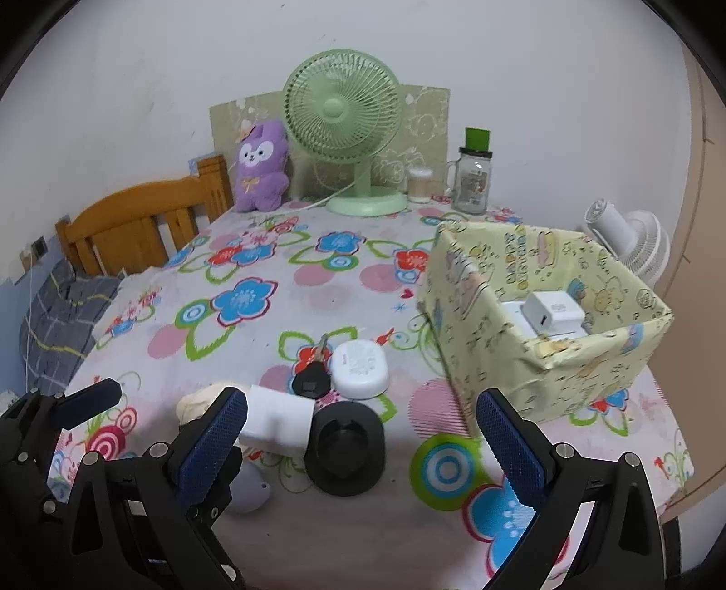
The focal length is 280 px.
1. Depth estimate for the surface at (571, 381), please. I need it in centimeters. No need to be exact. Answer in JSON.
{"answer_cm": 12}
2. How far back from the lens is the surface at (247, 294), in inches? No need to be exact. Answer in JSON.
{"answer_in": 13}
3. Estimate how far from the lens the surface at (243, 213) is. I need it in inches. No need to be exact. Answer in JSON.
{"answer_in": 23}
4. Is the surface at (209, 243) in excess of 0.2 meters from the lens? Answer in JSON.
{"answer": true}
